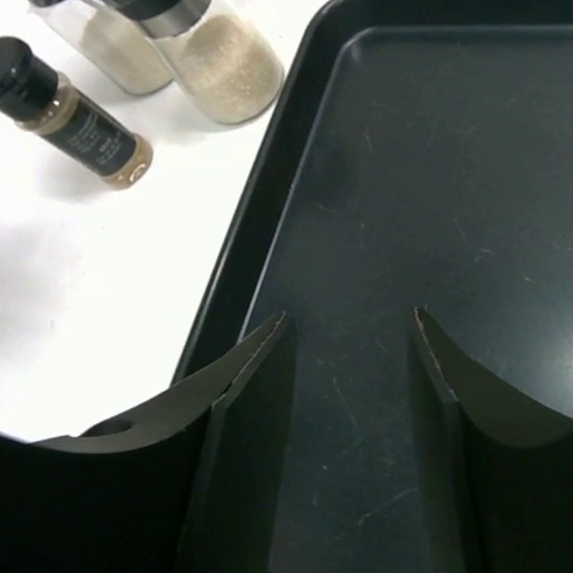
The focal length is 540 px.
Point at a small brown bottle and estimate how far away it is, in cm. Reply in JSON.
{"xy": [6, 77], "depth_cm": 28.1}
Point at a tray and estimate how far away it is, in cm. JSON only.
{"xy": [510, 155], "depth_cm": 28.6}
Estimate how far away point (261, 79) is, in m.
0.340
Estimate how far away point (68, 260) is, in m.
0.365
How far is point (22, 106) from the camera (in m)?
0.294
